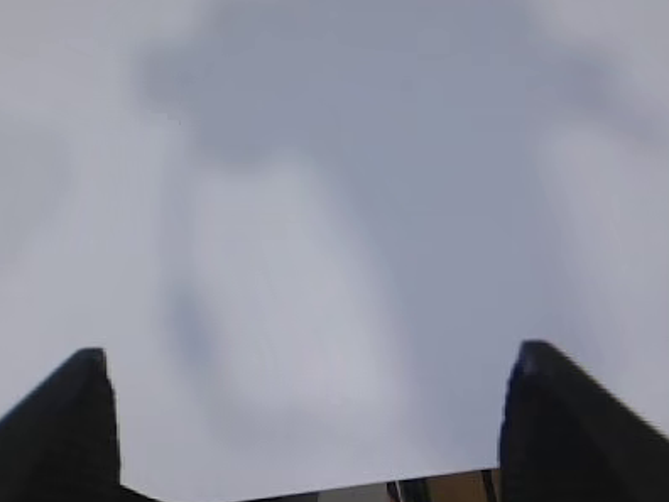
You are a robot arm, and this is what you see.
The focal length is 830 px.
Q: Estimate the real-world distance between the spot at pixel x=379, y=460 and the spot at pixel x=642, y=203. [centimetres]
A: around 13.2cm
Q: How far away from the viewer does the spot at pixel x=38, y=266 sit in centimetres?
A: around 31.2cm
Q: distance from camera to the spot at pixel x=379, y=460 in centimetres?
A: around 31.2cm
Q: How far back from the lens is the spot at pixel x=65, y=491 in centimetres?
A: around 9.8cm
Q: Report the depth value at the spot at pixel x=164, y=198. [centimetres]
A: around 30.6cm
Q: For the log: distance between the spot at pixel x=370, y=76 and the spot at pixel x=595, y=109 in centimetres?
A: around 8.0cm
Q: Please report the distance between the lens and the spot at pixel x=370, y=76. [centimetres]
A: around 29.6cm
Q: Next, the distance between the spot at pixel x=38, y=266 and the spot at pixel x=164, y=198. [centimetres]
A: around 5.5cm
